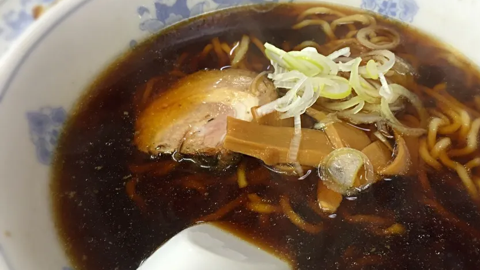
> How far apart, point to point, are the chashu pork slice at pixel (200, 111) and point (411, 258)?
Close to 93 millimetres.
> How far off is point (67, 46) from point (463, 135)?
I'd say 146 millimetres.
> What distance is the chashu pork slice from the camera at?
Looks like 226 millimetres.
